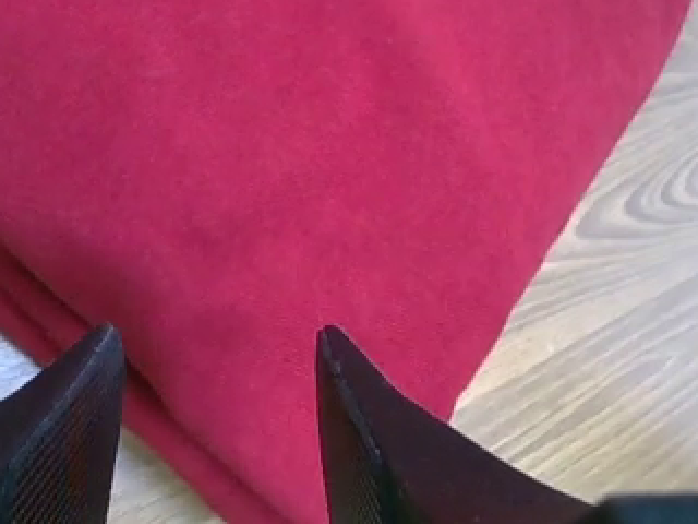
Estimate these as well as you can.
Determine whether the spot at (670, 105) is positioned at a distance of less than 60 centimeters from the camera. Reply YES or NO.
YES

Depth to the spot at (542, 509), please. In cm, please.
Roughly 7.4 centimeters from the viewpoint.

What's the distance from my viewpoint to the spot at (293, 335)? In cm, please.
20.0 centimeters from the camera.

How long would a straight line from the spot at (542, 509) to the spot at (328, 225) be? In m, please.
The distance is about 0.135 meters.

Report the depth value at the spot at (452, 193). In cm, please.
Approximately 22.9 centimeters.

